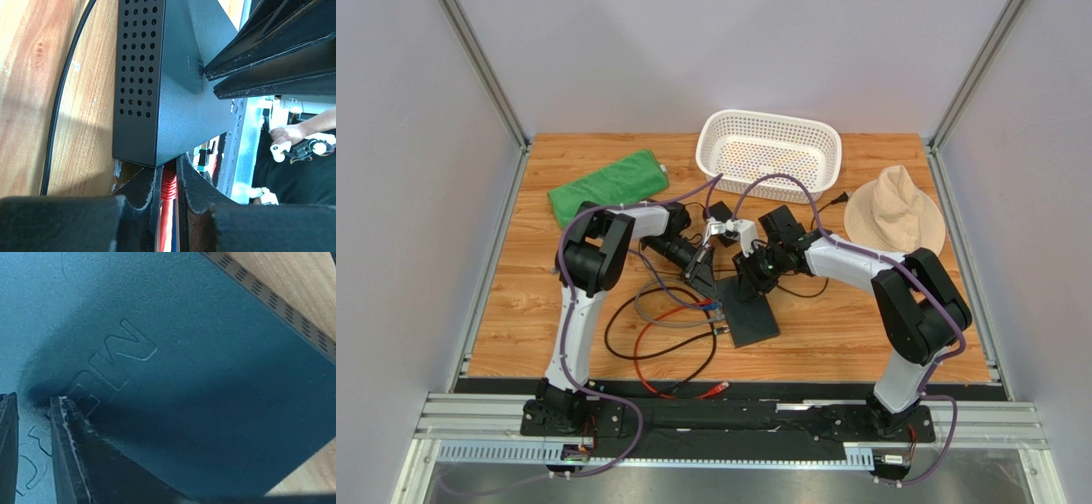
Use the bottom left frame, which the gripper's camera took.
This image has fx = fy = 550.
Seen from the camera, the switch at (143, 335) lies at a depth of 13.8 cm.
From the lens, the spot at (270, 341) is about 13.4 cm away.
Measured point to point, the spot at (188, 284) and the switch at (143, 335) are 1.7 cm apart.
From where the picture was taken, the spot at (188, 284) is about 13.3 cm away.
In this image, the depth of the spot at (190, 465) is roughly 14.8 cm.
